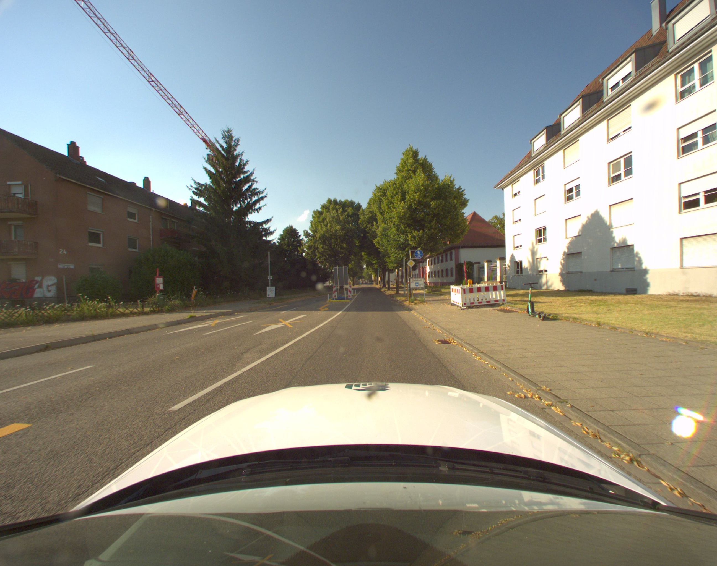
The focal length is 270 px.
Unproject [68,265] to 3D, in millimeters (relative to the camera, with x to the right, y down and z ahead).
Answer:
(-21369, -1115, 19416)

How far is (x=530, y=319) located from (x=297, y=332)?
7988mm

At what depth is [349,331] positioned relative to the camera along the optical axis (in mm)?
8518

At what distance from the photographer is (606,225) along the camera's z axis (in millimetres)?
17419

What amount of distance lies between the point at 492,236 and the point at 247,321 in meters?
47.2

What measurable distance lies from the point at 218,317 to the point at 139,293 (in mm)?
14695

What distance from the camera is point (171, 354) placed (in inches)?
229

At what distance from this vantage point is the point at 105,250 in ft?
72.8

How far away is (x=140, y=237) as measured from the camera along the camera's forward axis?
2566 cm

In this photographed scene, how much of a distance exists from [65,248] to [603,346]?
2993 cm

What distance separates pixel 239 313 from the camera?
47.1 feet

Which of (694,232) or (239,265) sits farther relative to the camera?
(239,265)

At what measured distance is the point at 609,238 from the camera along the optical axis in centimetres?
1719

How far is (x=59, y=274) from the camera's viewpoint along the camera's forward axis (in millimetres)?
18890

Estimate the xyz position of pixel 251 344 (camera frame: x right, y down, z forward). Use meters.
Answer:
(-2.83, 1.57, 6.78)

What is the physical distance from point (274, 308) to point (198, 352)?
37.4ft

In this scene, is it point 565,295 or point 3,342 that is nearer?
point 3,342

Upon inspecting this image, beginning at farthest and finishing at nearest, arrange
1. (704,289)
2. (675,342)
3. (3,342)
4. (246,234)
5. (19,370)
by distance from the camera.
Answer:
(246,234), (704,289), (3,342), (675,342), (19,370)

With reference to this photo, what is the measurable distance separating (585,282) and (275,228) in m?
28.8

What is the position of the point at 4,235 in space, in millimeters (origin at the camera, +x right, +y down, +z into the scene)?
(-25222, -3167, 18814)

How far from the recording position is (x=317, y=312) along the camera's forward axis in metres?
14.2

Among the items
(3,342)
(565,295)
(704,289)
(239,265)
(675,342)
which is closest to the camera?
(675,342)
